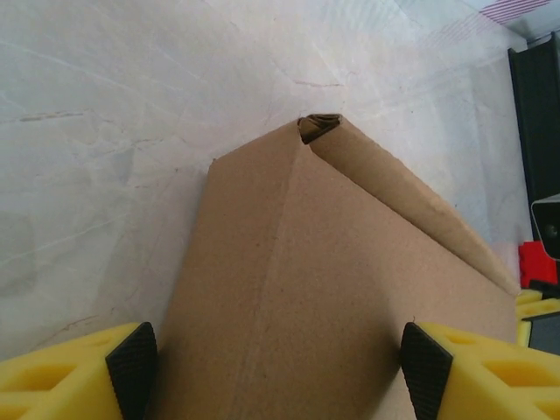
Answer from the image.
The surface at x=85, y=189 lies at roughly 9.3 cm from the camera.
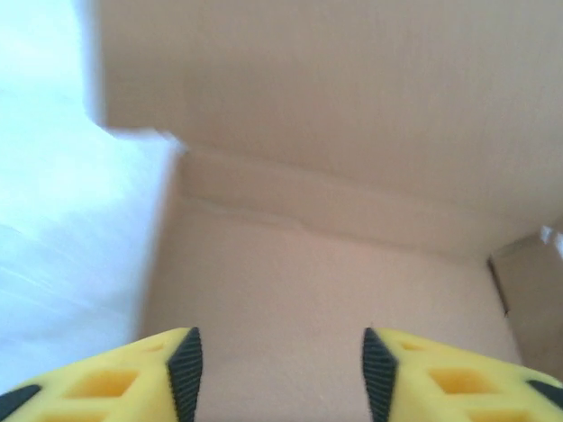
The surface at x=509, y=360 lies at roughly 25.8 cm from the camera.
